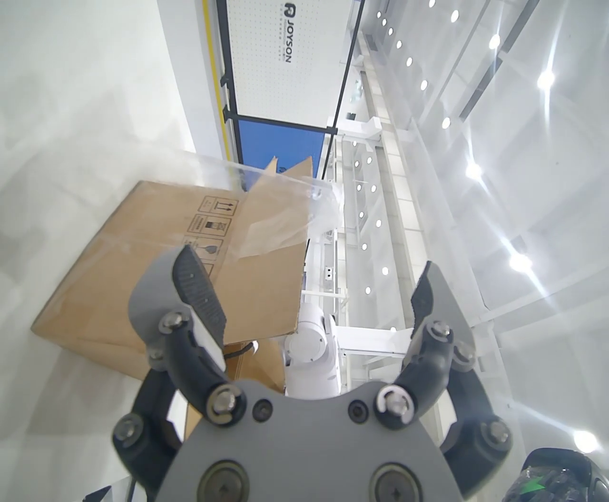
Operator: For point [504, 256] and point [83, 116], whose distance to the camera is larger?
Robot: point [504, 256]
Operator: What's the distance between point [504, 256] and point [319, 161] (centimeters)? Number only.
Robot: 447.8
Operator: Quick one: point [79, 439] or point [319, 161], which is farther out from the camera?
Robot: point [319, 161]
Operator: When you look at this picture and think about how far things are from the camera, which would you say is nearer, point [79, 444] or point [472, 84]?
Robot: point [79, 444]
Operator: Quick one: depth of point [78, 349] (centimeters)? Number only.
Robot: 22.0
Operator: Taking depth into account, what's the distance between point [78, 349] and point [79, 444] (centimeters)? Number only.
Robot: 15.3
